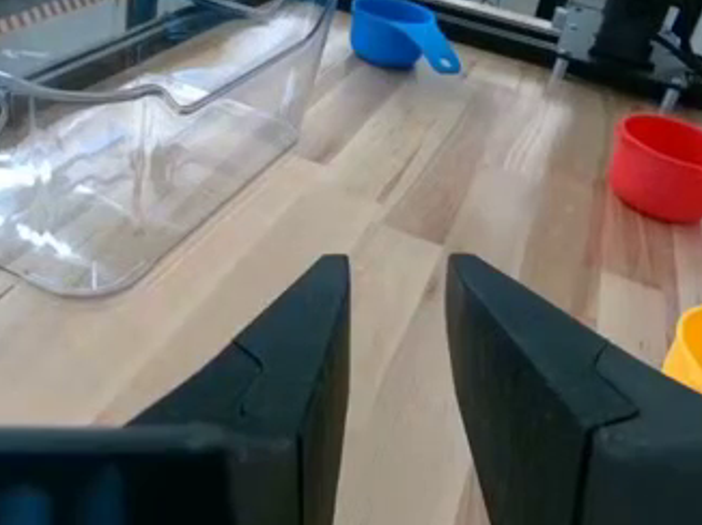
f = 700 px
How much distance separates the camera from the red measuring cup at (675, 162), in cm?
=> I'd say 44.2 centimeters.
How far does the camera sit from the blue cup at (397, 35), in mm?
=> Looks like 611 millimeters.
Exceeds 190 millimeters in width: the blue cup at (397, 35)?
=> Nope
